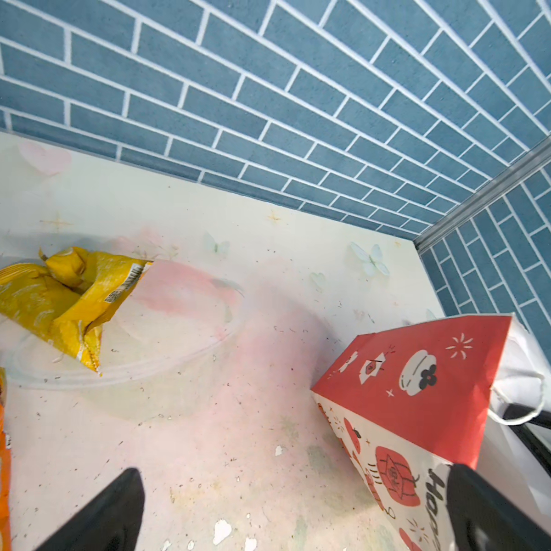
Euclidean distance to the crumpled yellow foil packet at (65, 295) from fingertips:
0.295m.
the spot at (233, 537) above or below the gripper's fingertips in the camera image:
Below.
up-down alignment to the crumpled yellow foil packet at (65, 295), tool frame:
Down by 0.037m.
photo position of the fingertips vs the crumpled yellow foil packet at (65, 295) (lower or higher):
Lower.
